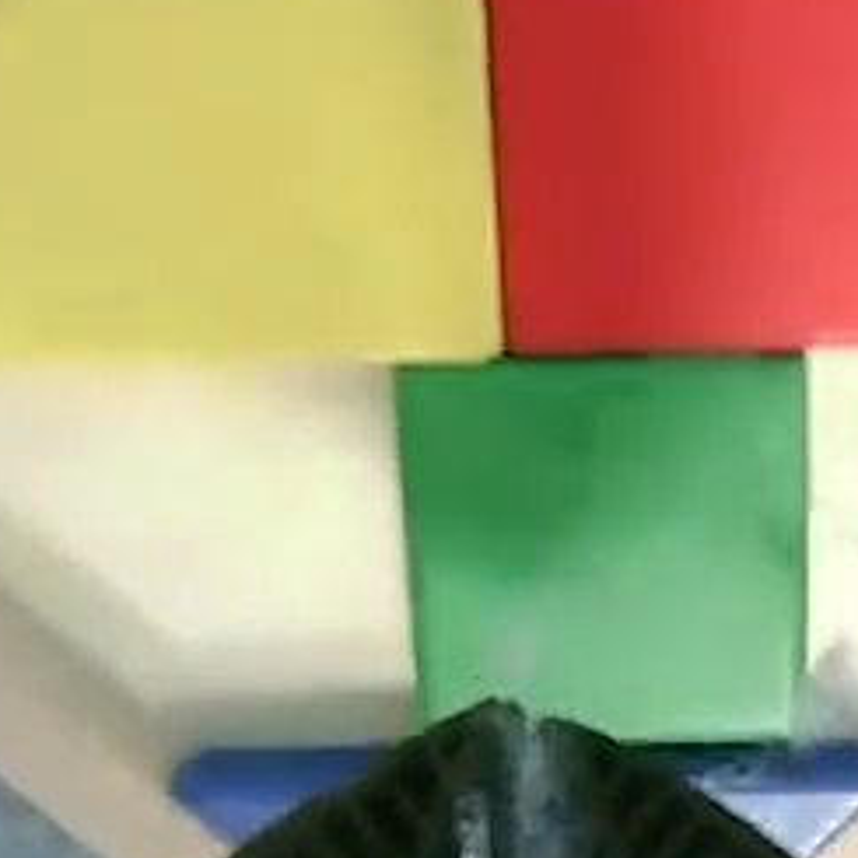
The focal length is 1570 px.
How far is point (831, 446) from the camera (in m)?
0.141
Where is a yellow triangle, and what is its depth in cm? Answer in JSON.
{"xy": [190, 138], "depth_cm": 12.8}
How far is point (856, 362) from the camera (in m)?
0.139
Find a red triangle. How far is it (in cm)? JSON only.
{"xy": [796, 124], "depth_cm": 12.6}
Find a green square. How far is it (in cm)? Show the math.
Position in the image: (604, 509)
Endpoints: (411, 549), (803, 549)
Apparent size = 803 - 411 = 392 px
Actual size ~ 3.5 cm
Depth = focal length * actual size / apparent size = 1570 * 3.5 / 392 = 14.0 cm
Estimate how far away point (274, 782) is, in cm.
14.9
